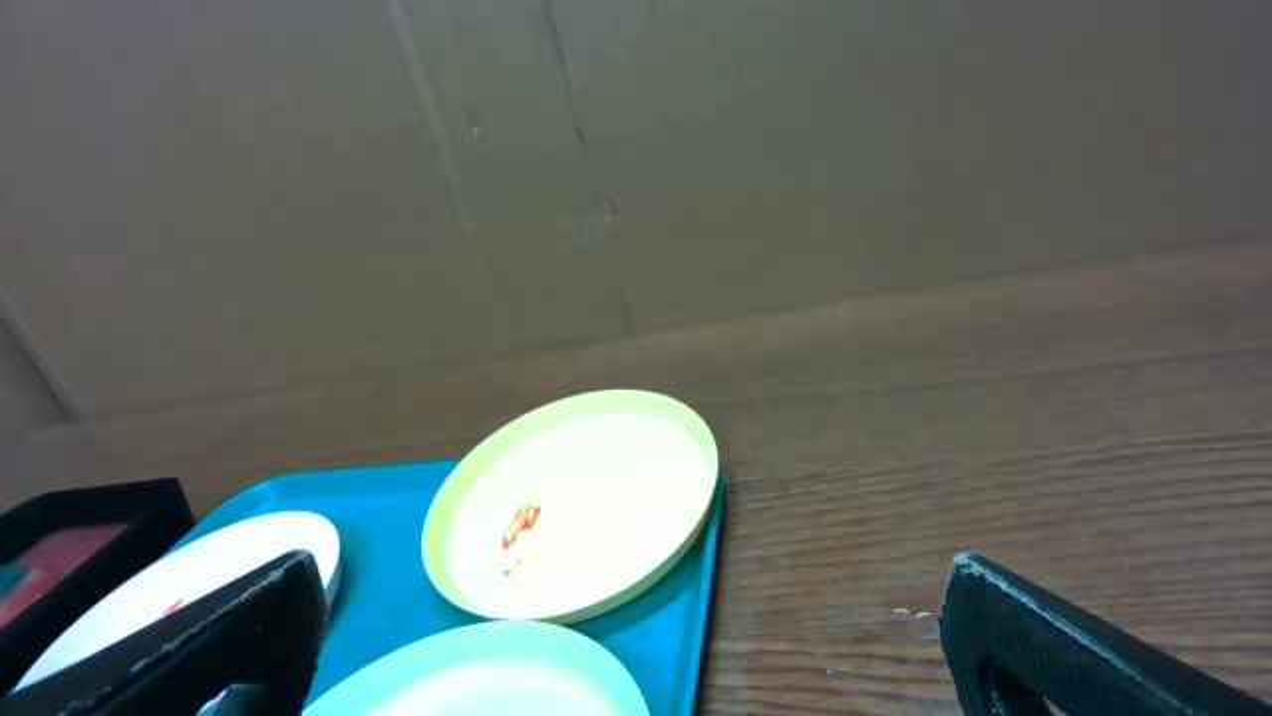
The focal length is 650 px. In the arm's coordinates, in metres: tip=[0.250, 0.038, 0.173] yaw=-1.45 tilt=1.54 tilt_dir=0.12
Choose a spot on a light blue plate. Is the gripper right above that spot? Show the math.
Light blue plate: at (487, 673)
Where the gripper would land: below the picture
Gap right in the picture ~ -0.114 m
Gap up in the picture ~ 0.138 m
Picture right, in the arm's axes = (cos(yaw), sin(yaw)) = (cos(-1.45), sin(-1.45)) = (0.121, -0.993)
Picture up, in the arm's axes = (-sin(yaw), cos(yaw)) = (0.993, 0.121)
Move = gap right * picture right + gap up * picture up = -0.114 * (0.121, -0.993) + 0.138 * (0.993, 0.121) = (0.123, 0.130) m
Target = tip + move = (0.250, 0.038) + (0.123, 0.130) = (0.373, 0.168) m
Length of the move = sqrt(0.123**2 + 0.130**2) = 0.179 m
Lined up (within 0.02 m)? 0.179 >= 0.02, so no
